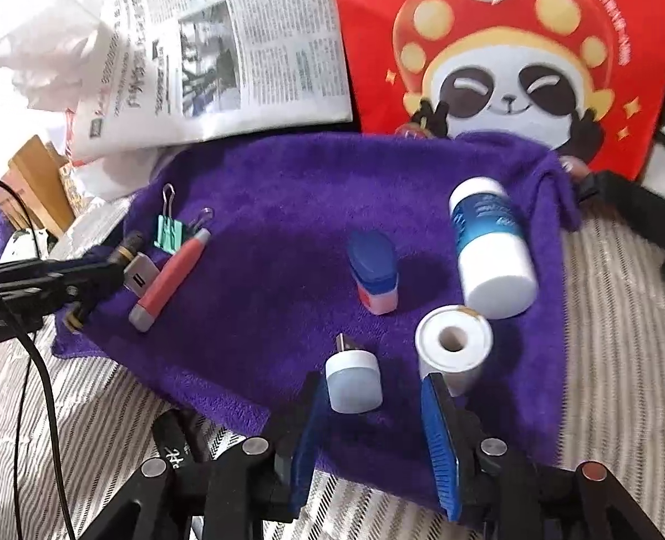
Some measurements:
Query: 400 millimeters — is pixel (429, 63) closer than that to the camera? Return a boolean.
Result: true
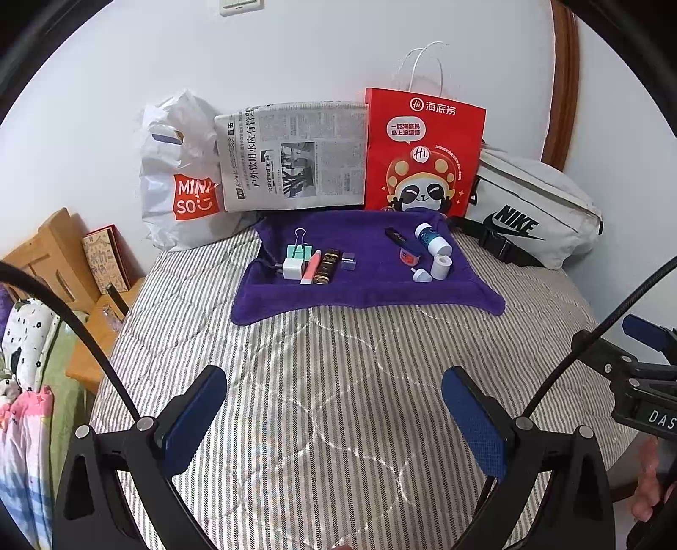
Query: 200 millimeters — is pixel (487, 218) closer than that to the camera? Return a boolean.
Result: false
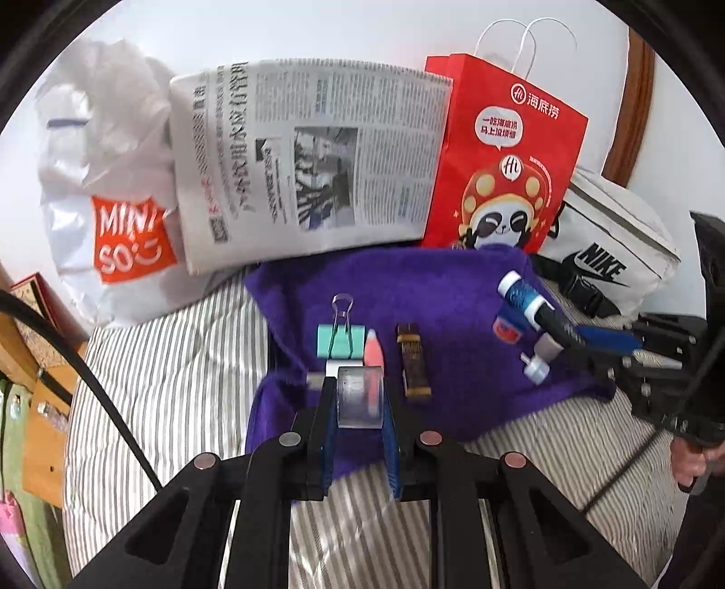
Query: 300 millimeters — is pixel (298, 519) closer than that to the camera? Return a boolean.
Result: true
